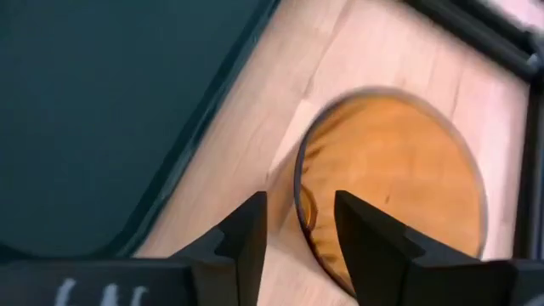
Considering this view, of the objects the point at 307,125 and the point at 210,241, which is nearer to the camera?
the point at 210,241

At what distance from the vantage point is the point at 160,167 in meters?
0.23

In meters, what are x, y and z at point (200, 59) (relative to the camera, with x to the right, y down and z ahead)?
(-0.070, -0.092, 0.266)

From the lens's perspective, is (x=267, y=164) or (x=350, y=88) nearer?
(x=267, y=164)

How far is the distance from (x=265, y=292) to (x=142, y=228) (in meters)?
0.11

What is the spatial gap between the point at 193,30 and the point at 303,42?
11.8 cm

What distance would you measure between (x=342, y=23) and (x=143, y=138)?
261 mm

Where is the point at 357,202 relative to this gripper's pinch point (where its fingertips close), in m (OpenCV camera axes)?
(0.018, -0.002, -0.018)

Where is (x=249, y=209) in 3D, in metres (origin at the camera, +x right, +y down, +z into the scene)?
(-0.007, 0.017, 0.085)

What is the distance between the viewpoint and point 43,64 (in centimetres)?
22.6

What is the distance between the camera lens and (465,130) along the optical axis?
34.0cm

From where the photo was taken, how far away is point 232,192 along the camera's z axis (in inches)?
9.59

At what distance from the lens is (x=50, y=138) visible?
214 mm

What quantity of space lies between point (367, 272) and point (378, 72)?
298 mm

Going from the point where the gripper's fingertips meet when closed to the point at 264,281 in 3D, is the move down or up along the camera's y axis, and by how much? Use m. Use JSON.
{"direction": "down", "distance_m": 0.090}

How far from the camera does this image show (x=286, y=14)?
1.015ft

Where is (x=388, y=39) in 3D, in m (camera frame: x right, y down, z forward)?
(0.145, -0.144, 0.343)

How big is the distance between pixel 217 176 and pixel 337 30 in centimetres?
22.5

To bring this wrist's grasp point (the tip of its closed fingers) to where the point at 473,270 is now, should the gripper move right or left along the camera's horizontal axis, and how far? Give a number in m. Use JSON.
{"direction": "right", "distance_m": 0.019}

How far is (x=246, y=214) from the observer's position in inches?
3.20

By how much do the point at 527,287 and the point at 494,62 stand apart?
47.7 centimetres

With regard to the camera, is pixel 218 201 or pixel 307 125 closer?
pixel 218 201

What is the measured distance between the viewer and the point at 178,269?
1.37 inches

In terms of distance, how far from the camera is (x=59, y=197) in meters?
0.20

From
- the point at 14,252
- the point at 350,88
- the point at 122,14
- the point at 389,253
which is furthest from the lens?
the point at 350,88

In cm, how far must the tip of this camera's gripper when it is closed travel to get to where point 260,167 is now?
14.9

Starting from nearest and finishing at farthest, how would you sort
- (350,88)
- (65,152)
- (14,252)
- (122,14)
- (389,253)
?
(389,253), (14,252), (65,152), (122,14), (350,88)
